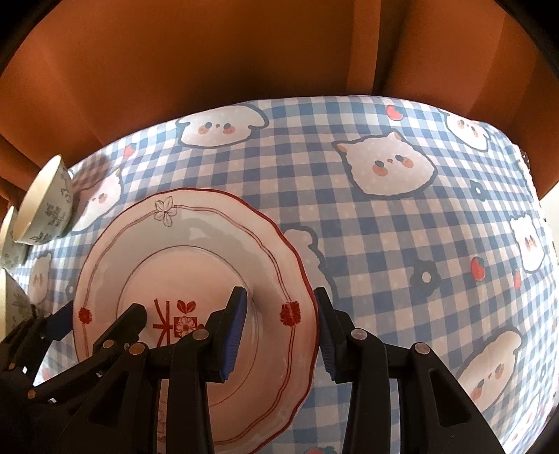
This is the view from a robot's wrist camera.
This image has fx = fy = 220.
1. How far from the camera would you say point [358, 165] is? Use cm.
approximately 18 cm
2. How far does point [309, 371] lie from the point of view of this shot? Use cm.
approximately 8 cm
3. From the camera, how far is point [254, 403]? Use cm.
approximately 8 cm
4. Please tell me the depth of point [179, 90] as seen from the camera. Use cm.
approximately 19 cm
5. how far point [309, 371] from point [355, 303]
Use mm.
approximately 64 mm
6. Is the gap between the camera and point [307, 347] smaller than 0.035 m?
no
